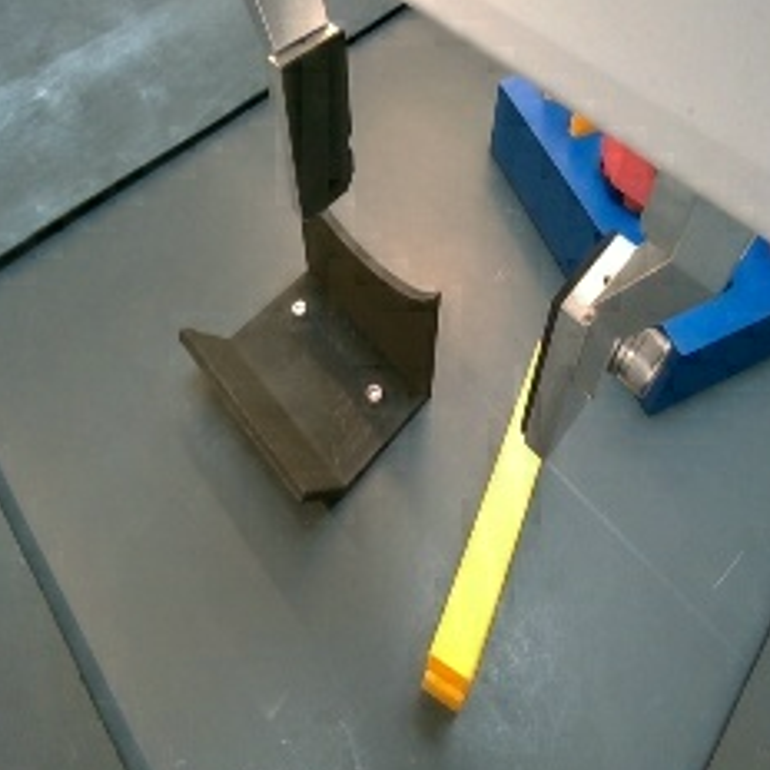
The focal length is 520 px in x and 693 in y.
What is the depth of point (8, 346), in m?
0.355
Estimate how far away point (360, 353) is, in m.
0.351
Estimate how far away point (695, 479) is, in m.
0.321
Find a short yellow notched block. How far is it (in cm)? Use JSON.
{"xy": [453, 658], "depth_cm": 22.1}
